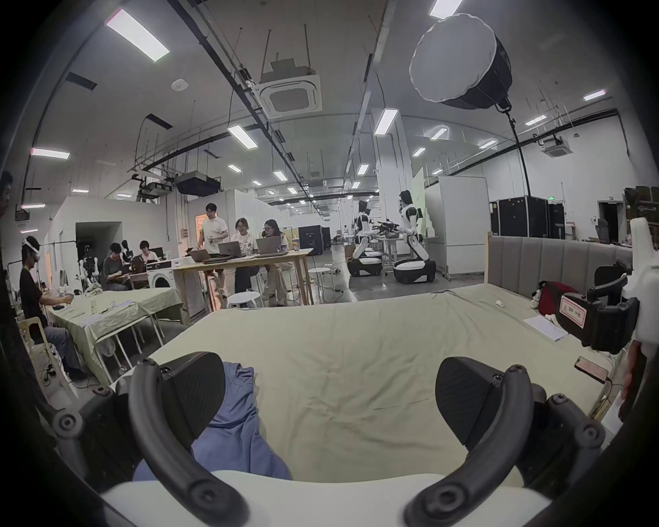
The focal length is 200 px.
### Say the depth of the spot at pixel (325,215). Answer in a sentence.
Measured from the camera, the spot at pixel (325,215) is 8619 millimeters away.

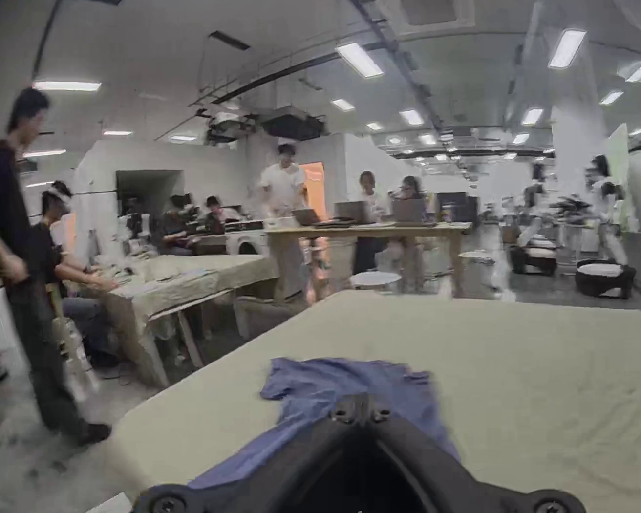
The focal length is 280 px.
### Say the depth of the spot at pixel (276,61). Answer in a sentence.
Measured from the camera, the spot at pixel (276,61) is 5287 millimeters away.

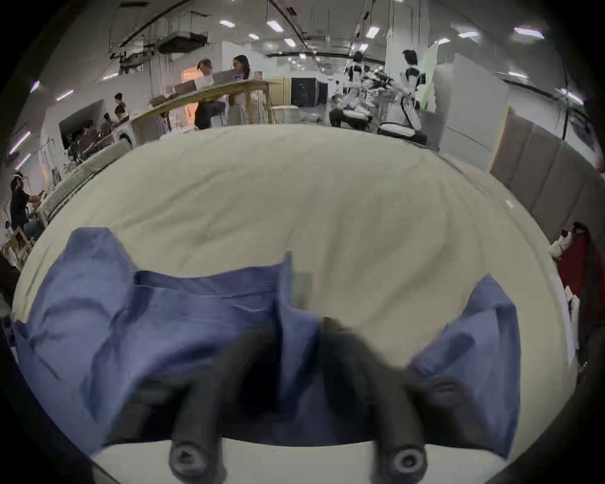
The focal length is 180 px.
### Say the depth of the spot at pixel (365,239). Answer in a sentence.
Measured from the camera, the spot at pixel (365,239) is 167 millimeters away.

